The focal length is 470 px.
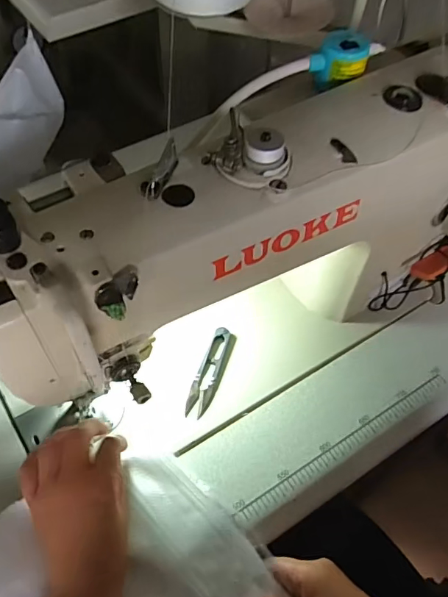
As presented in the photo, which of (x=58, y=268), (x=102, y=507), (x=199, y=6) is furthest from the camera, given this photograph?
(x=199, y=6)

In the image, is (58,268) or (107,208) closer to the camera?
(58,268)

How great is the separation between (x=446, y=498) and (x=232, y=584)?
53.3cm

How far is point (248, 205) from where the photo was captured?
320 mm

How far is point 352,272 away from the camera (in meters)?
0.476

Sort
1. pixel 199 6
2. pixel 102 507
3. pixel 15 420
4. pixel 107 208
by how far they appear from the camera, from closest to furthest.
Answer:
pixel 107 208 < pixel 102 507 < pixel 15 420 < pixel 199 6

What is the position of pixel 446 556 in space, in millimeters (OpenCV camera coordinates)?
(407, 477, 822)

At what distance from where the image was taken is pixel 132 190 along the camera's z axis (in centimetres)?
31.5

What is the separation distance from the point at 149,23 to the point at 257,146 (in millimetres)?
1108

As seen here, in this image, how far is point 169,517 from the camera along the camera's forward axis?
388 mm

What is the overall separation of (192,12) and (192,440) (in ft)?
1.991

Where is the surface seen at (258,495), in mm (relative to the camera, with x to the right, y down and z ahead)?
(31, 183, 414)

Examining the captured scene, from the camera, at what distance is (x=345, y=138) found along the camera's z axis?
0.360 meters

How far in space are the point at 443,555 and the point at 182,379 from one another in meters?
0.692

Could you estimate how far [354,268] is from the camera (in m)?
0.471

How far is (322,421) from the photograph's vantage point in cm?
46.2

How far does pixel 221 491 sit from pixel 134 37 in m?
1.258

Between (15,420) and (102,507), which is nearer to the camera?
(102,507)

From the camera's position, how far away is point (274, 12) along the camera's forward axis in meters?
0.751

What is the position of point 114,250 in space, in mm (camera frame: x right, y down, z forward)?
(-66, -26, 286)

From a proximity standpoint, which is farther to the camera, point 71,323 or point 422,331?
point 422,331

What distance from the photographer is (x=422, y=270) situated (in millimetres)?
492

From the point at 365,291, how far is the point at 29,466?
362mm
